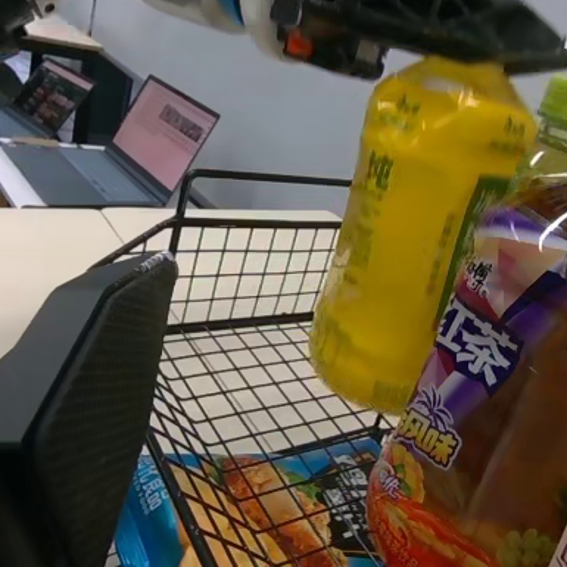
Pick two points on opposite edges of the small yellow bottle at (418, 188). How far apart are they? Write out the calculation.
True span ≈ 13.7 cm
Opposite edges: (325, 380), (478, 65)
Apparent span = √((478 − 325)² + (380 − 65)²) = 350 px
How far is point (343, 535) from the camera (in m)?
0.272
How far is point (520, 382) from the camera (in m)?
0.142
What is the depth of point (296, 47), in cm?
23.7
